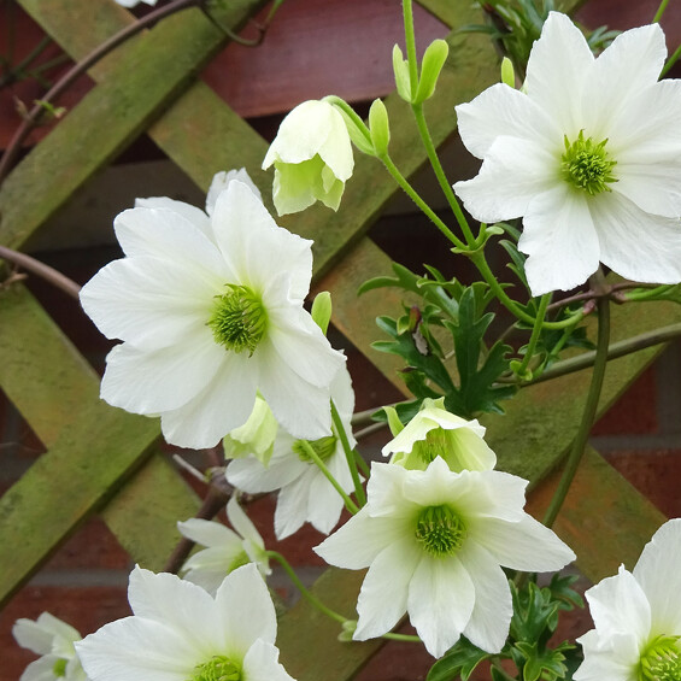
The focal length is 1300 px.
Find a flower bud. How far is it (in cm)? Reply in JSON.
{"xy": [310, 157], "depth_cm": 34.8}
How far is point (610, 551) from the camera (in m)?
0.463
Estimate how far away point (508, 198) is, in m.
0.335
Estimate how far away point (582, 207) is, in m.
0.348
